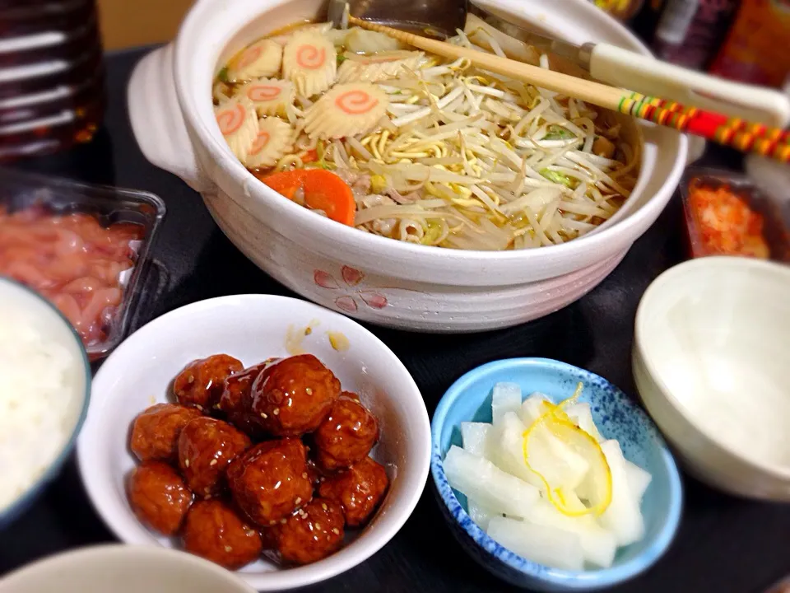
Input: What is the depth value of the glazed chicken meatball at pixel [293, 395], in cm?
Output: 32.7 centimetres
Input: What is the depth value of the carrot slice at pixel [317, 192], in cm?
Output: 38.7 centimetres
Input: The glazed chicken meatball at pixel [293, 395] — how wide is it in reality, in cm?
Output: 2.9 centimetres
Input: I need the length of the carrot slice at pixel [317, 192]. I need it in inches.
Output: 1.7 inches
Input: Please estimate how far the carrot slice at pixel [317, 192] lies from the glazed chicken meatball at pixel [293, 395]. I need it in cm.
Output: 10.2 centimetres
